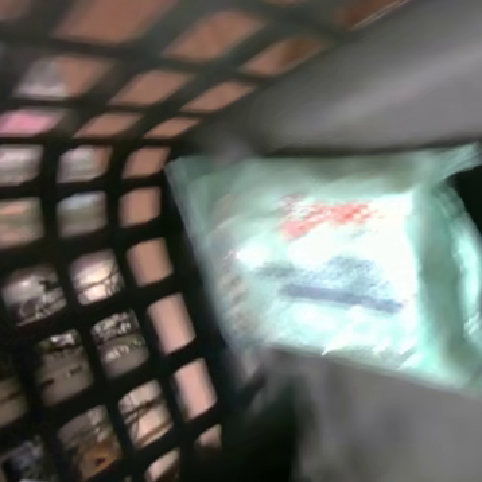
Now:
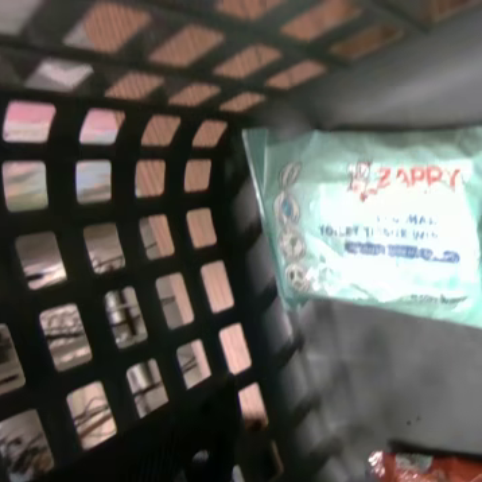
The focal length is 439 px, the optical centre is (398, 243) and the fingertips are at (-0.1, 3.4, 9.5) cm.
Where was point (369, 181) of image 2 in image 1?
[300, 218]
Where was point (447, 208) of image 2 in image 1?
[382, 250]
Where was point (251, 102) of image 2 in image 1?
[184, 127]
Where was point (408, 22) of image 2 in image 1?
[321, 32]
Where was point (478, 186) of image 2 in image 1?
[413, 226]
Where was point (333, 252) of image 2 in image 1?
[272, 295]
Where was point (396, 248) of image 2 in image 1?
[334, 293]
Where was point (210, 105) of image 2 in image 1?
[133, 134]
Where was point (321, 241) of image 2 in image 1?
[258, 283]
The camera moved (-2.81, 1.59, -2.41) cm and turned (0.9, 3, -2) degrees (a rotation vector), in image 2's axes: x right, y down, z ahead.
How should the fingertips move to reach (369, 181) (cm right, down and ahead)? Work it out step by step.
Same point in image 1: (300, 218)
Lens distortion: small
Corrected for the turn = (300, 218) rotated by (-0.9, -3, 2) degrees = (276, 221)
Parallax in x = 276 − 369 = -93 px
Pixels from centre = 276 − 398 = -122 px
Depth = (focal length × move right − pixels from centre × move ahead) / parallax = (439 × (-2.81) − (-122) × (-2.41)) / (-93) = (-1233.59 − 294.02) / (-93) = -1527.61 / (-93) = 16.4 cm
Right of the camera = (x − centre x) × depth / focal length = (369 − 398) × 16.4 / 439 = -1.1 cm
Down from the camera = (y − centre y) × depth / focal length = (181 − 243) × 16.4 / 439 = -2.3 cm
From the fingertips = (right, down, depth) − fingertips = (-1.1, -2.3, 16.4) − (-0.1, 3.4, 9.5) = (-1.0, -5.7, 6.9) cm
Between the fingers? no
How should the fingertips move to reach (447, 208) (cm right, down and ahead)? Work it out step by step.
Same point in image 1: (382, 250)
Lens distortion: small
Corrected for the turn = (382, 250) rotated by (-0.9, -3, 2) degrees = (359, 256)
Parallax in x = 359 − 447 = -88 px
Pixels from centre = 359 − 398 = -39 px
Depth = (focal length × move right − pixels from centre × move ahead) / parallax = (439 × (-2.81) − (-39) × (-2.41)) / (-88) = (-1233.59 − 93.99) / (-88) = -1327.58 / (-88) = 15.1 cm
Right of the camera = (x − centre x) × depth / focal length = (447 − 398) × 15.1 / 439 = 1.7 cm
Down from the camera = (y − centre y) × depth / focal length = (208 − 243) × 15.1 / 439 = -1.2 cm
From the fingertips = (right, down, depth) − fingertips = (1.7, -1.2, 15.1) − (-0.1, 3.4, 9.5) = (1.8, -4.6, 5.6) cm
Between the fingers? no
